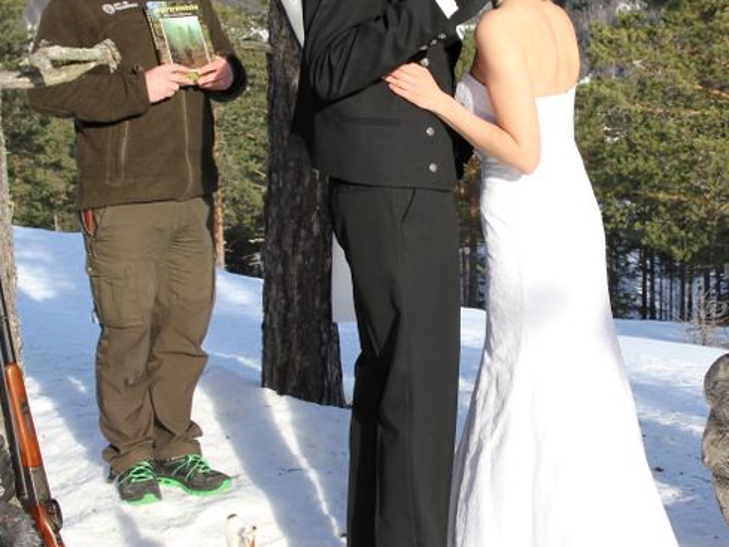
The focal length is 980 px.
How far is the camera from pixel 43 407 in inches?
195

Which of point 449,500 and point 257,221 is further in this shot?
point 257,221

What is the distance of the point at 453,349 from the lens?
105 inches

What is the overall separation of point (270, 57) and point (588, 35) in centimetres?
1461

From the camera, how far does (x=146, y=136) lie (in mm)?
3483

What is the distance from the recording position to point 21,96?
24.7 m

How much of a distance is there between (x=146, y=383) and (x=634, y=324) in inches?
575

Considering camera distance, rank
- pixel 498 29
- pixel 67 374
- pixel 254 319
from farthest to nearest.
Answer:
pixel 254 319 > pixel 67 374 > pixel 498 29

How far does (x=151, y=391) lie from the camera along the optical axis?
3.81 meters

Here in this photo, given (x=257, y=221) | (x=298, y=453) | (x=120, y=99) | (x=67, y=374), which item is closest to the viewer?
(x=120, y=99)

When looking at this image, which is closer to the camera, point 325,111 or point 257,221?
point 325,111

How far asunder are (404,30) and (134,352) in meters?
1.79

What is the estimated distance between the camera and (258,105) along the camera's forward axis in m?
30.1

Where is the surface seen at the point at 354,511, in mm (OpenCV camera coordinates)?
(-24, 659, 2793)

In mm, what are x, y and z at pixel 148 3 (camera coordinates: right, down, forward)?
(-764, -959, 3487)

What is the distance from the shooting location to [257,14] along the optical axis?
2656cm

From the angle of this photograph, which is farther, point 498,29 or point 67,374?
point 67,374

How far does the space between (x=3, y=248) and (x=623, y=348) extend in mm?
6780

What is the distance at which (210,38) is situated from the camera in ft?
11.9

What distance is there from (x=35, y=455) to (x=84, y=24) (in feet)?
5.27

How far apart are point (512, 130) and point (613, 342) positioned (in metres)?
0.71

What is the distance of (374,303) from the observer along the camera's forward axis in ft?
8.49

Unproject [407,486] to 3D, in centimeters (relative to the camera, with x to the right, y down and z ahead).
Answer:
(12, 55, 261)
